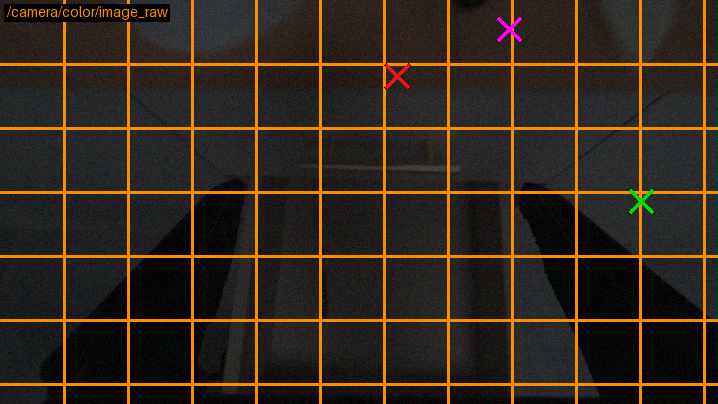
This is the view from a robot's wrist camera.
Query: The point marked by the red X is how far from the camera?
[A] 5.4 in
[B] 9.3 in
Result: B
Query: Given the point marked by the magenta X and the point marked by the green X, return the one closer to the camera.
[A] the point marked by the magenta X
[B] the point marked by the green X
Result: A
